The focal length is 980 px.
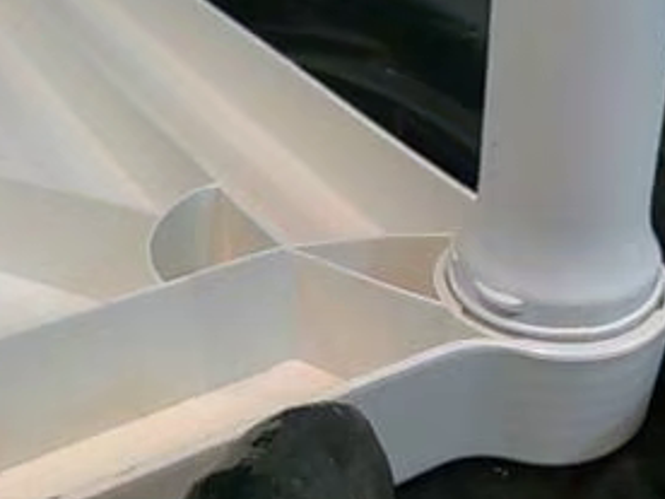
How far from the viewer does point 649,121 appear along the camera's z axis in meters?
0.159

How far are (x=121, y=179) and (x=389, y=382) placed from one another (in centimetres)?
15.0

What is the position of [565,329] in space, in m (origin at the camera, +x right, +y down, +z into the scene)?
(0.042, 0.014, 0.171)

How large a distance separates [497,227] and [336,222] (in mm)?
94

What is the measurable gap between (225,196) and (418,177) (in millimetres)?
46

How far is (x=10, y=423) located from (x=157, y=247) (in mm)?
57

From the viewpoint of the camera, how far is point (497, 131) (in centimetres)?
16.7

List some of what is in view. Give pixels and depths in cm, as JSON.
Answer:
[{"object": "corner socket", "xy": [552, 357], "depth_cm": 17.0}]

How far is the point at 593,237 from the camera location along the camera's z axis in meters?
0.166

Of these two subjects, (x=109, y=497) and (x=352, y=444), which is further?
(x=109, y=497)

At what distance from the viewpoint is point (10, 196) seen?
0.790 feet

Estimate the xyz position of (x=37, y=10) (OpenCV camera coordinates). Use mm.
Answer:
(-110, -90, 400)

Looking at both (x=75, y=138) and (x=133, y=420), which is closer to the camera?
(x=133, y=420)

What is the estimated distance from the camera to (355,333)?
0.645 feet

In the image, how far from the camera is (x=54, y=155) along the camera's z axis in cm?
30.8

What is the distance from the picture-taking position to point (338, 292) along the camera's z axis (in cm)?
19.6

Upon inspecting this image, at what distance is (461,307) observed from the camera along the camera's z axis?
0.591 feet
